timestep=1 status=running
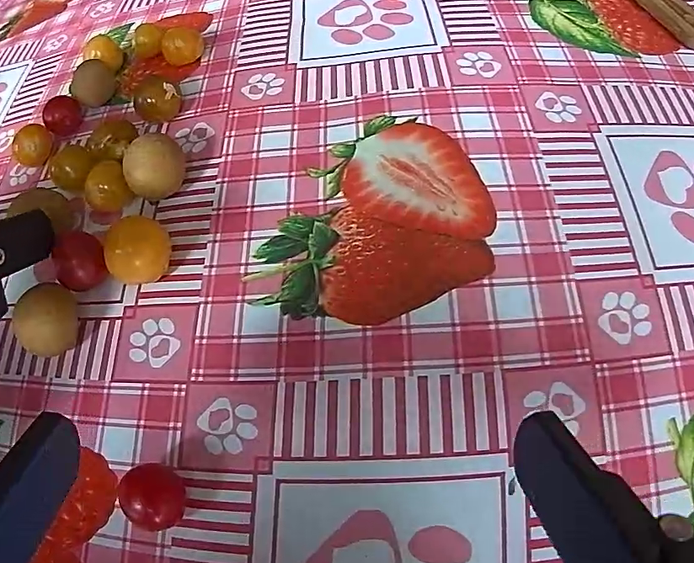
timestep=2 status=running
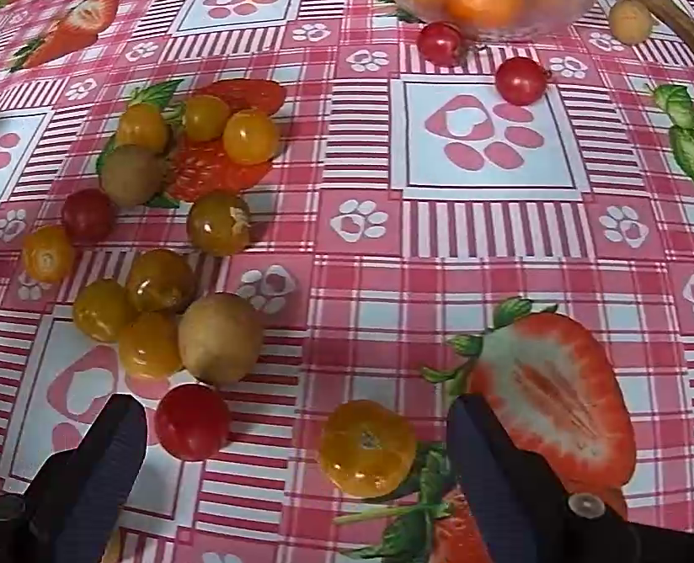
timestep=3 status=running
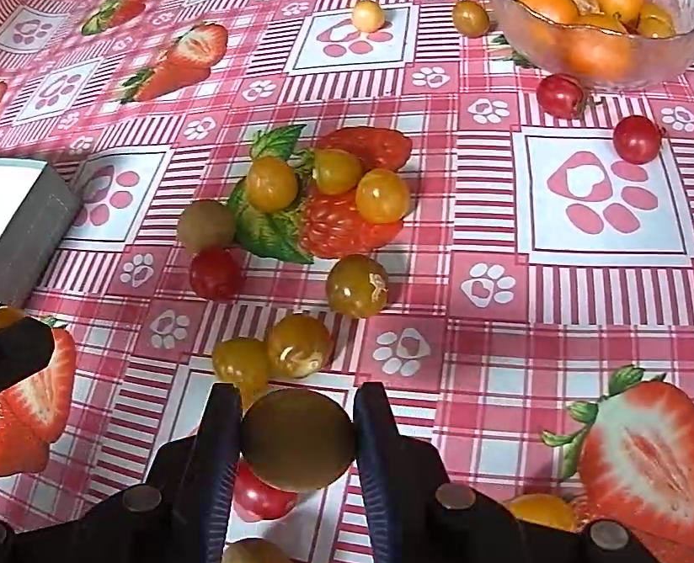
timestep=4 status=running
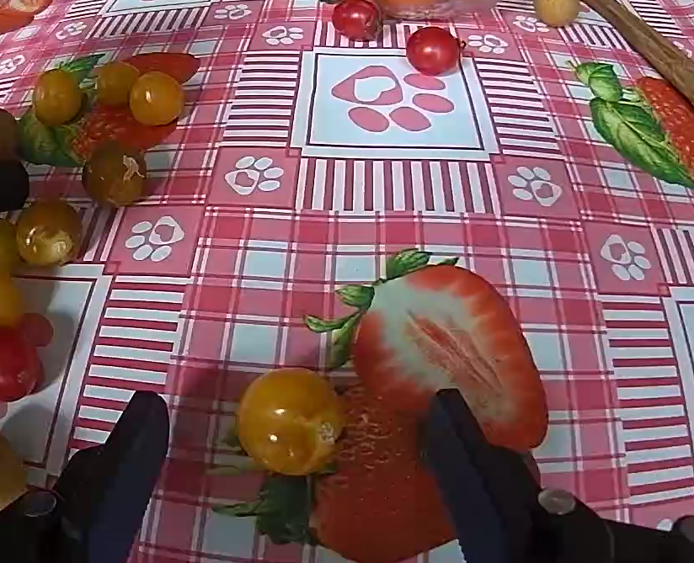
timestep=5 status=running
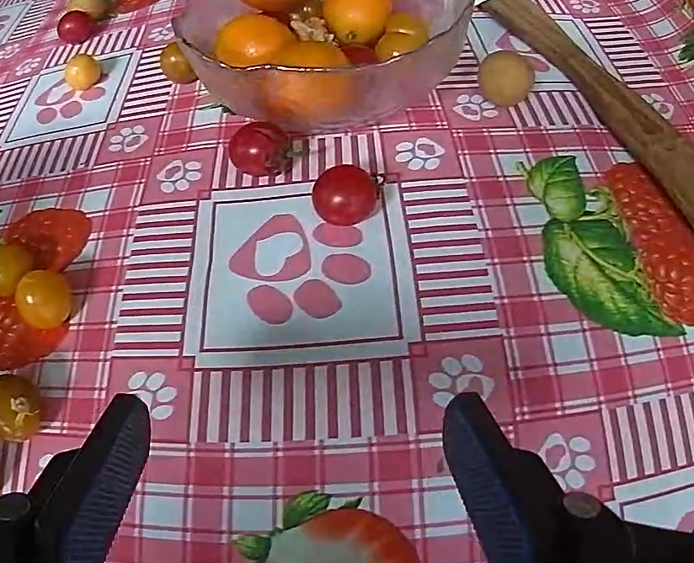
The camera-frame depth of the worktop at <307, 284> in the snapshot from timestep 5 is 0.17 meters.
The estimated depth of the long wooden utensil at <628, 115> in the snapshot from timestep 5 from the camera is 0.20 meters.
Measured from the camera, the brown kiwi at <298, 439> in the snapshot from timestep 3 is 0.11 meters away.
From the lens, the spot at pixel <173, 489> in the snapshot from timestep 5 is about 0.14 meters away.
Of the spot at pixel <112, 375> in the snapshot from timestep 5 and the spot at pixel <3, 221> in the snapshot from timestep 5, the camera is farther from the spot at pixel <3, 221> in the snapshot from timestep 5.
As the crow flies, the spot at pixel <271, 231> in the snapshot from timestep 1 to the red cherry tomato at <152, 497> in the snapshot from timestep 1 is 0.10 meters.
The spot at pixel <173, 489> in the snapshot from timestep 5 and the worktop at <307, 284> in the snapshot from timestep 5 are 0.08 meters apart.
